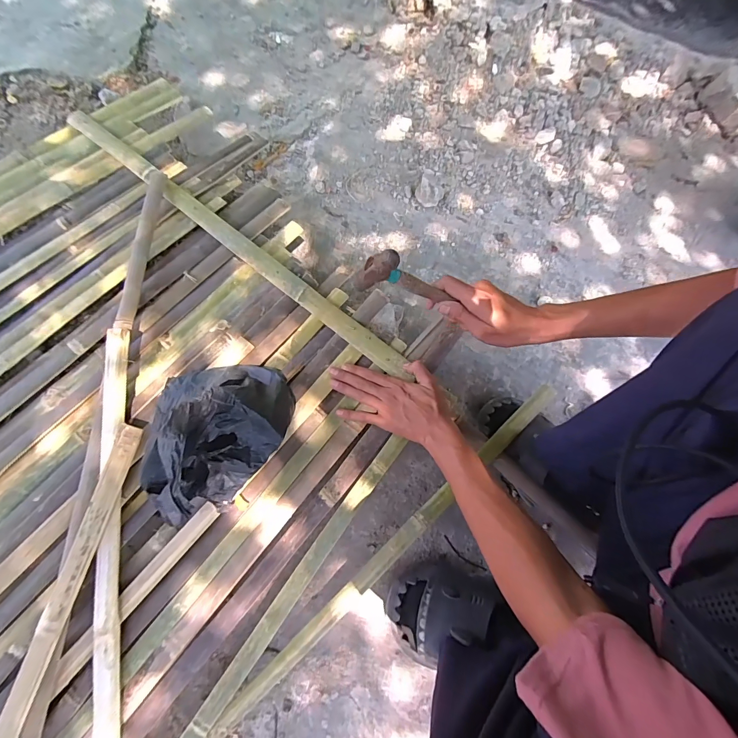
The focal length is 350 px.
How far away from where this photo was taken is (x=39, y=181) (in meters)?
0.675

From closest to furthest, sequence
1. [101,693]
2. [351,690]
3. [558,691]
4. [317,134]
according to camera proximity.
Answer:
1. [558,691]
2. [101,693]
3. [351,690]
4. [317,134]

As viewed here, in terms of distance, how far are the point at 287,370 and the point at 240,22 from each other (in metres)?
1.133

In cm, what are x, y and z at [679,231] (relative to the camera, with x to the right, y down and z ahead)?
(78.6, -34.9, 88.5)

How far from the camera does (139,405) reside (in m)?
0.544

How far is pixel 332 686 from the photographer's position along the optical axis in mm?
518

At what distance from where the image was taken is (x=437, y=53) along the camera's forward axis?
36.00 inches

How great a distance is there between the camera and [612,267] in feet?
2.727

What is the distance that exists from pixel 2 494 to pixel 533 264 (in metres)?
1.038

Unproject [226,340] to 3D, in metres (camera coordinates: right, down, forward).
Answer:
(-0.237, -0.047, 0.582)

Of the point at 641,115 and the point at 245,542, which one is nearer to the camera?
the point at 245,542

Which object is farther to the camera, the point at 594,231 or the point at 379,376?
the point at 594,231

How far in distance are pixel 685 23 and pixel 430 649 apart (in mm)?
1788

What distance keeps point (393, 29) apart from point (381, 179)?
0.560m

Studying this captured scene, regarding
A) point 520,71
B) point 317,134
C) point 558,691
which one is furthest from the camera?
point 520,71

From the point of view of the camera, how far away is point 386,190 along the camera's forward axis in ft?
2.646

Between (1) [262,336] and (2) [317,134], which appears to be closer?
(1) [262,336]

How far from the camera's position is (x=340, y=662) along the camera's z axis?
1.730 feet

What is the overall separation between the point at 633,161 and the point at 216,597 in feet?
4.304

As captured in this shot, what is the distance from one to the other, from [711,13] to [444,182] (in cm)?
113.9

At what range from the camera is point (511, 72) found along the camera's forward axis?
3.017 ft

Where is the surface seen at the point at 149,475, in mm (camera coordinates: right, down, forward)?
(-285, 138, 454)

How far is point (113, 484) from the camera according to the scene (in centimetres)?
49.2
